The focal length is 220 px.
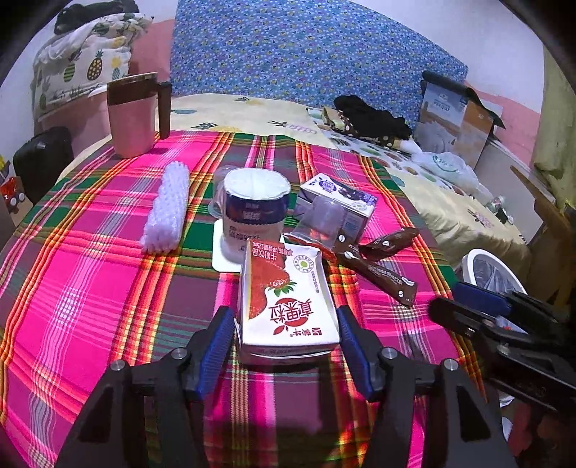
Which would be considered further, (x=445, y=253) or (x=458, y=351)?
(x=445, y=253)

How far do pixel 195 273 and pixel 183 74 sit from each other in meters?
1.431

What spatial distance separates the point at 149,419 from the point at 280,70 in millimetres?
1432

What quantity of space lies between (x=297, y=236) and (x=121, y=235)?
0.528ft

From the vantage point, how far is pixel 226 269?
0.160 m

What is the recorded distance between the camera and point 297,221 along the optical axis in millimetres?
216

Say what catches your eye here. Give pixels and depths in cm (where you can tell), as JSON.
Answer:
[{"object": "purple carton", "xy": [342, 202], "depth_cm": 18.8}, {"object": "yogurt cup", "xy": [254, 205], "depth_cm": 13.2}, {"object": "strawberry milk carton", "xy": [288, 288], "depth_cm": 11.9}, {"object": "cardboard box", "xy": [457, 119]}, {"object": "white foam roll", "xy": [167, 209], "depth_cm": 15.3}, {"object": "black garment", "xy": [371, 115], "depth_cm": 84.0}]

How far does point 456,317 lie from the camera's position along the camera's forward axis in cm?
10.2

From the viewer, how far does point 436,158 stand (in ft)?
2.680

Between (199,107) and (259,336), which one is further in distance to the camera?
(199,107)

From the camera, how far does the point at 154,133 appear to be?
0.274 meters

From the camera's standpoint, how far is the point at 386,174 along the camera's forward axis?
36.8cm

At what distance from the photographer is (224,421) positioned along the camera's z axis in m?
0.089

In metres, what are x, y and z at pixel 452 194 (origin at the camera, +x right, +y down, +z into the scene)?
(0.674, -0.234, 0.688)

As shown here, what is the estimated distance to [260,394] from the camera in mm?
104

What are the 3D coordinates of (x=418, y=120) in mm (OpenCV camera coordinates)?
(867, -856, 1060)

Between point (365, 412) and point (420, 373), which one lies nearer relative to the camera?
point (420, 373)

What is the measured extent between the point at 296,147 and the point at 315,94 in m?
1.059
